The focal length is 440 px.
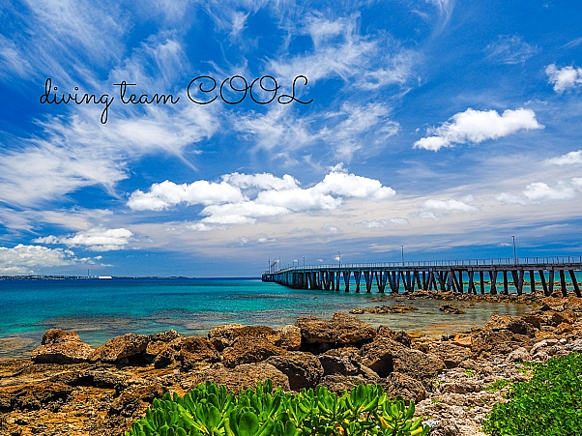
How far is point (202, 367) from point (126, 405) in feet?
12.6

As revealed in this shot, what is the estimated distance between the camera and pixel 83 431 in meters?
6.57

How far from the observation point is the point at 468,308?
34.8m

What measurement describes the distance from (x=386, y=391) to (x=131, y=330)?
66.1ft

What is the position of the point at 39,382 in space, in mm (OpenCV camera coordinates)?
(-5498, 3597, 9729)

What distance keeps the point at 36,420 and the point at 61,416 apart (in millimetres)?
361

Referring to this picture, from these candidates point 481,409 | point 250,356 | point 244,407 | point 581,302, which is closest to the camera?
point 244,407

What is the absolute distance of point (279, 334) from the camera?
559 inches

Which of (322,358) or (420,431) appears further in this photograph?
(322,358)

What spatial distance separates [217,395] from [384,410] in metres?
0.98

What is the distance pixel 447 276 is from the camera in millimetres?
53777

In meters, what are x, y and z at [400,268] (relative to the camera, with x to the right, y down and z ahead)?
(14.90, 6.88, 60.30)

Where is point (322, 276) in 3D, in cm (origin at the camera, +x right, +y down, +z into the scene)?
(531, 985, 7496)

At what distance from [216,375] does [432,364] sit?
4.41 m

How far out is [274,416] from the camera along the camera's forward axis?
2.43 metres

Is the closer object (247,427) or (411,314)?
(247,427)

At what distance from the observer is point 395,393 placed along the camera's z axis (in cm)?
710

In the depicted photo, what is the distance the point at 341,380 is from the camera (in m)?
7.23

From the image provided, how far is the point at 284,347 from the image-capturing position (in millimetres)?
11690

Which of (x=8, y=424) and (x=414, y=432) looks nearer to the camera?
(x=414, y=432)

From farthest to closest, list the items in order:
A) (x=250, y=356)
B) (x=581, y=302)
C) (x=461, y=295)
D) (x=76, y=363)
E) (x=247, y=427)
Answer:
(x=461, y=295), (x=581, y=302), (x=76, y=363), (x=250, y=356), (x=247, y=427)

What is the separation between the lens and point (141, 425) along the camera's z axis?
2.42 metres

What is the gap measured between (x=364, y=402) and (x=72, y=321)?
3269 cm
